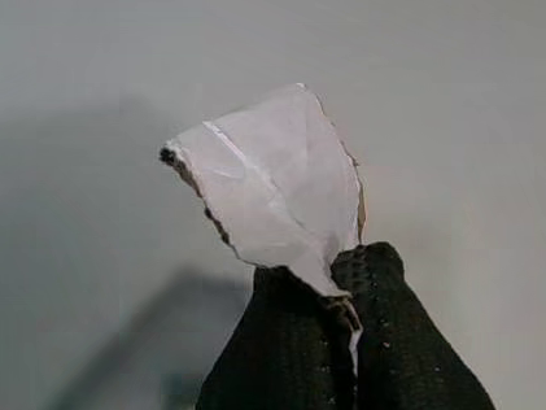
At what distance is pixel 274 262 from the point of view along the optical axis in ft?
0.239

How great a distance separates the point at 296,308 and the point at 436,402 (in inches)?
0.83

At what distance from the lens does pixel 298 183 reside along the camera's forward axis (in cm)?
9.0

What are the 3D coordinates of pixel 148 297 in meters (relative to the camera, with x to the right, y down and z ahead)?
(-0.033, 0.024, 0.139)

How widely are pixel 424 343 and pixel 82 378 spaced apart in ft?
0.295

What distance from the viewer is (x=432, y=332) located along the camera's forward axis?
6.8 centimetres

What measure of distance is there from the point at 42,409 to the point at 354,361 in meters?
0.083

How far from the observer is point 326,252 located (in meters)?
0.085

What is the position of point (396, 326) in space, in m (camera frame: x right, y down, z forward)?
(0.016, 0.015, 0.066)

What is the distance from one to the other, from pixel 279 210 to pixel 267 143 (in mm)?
15

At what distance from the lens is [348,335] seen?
6.9 cm

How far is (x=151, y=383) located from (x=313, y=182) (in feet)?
0.220

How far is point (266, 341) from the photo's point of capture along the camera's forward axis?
6.5 centimetres

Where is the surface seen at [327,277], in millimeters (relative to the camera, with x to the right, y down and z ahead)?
(8, 11, 77)

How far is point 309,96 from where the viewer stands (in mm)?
105

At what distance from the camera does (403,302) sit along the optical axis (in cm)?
7.0

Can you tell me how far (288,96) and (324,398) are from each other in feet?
0.195

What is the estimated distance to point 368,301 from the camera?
0.070 m
